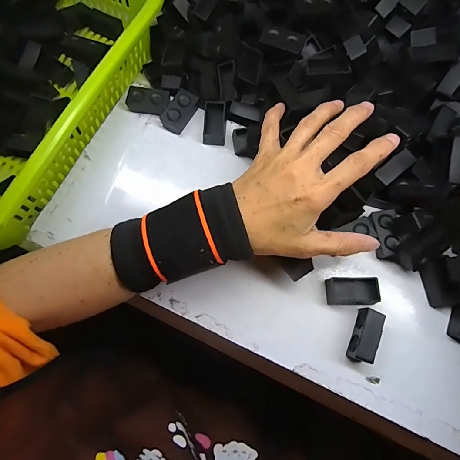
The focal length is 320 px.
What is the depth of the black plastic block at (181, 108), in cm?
33.9
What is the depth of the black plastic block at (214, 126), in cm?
33.5
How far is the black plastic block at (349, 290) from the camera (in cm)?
28.9
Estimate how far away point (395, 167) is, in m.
0.29
